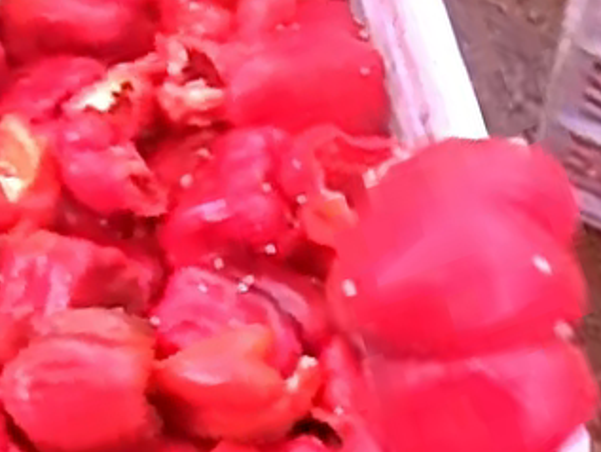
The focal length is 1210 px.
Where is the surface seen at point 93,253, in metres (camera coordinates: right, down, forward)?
(-0.114, 0.015, 0.664)

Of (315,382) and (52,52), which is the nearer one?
(315,382)

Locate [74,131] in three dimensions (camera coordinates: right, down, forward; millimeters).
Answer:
(-129, -54, 692)

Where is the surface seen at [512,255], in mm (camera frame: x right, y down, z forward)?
(58, 8, 329)

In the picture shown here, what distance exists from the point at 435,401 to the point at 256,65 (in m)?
0.431

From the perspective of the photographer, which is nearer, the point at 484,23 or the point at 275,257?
the point at 275,257

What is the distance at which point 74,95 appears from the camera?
75.7 cm

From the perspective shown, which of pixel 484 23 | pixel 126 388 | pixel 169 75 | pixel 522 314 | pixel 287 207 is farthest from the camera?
pixel 484 23

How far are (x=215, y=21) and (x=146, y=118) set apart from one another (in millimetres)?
88

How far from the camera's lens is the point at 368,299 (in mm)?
340

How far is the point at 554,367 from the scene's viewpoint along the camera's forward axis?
32.7 cm

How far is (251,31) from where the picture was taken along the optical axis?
0.786 metres

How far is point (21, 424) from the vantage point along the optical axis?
0.624 m

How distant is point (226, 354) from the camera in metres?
0.632

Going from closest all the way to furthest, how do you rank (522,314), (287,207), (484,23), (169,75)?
(522,314) < (287,207) < (169,75) < (484,23)

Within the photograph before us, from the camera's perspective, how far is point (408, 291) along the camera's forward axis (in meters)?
0.337

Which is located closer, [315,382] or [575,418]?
[575,418]

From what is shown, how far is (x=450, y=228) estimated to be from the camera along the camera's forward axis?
1.108 ft

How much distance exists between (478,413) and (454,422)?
0.033 ft

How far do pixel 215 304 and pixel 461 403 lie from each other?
35.5cm

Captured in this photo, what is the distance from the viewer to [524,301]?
32.5 centimetres

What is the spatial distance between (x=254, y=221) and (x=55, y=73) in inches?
7.89

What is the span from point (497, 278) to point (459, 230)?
18 millimetres
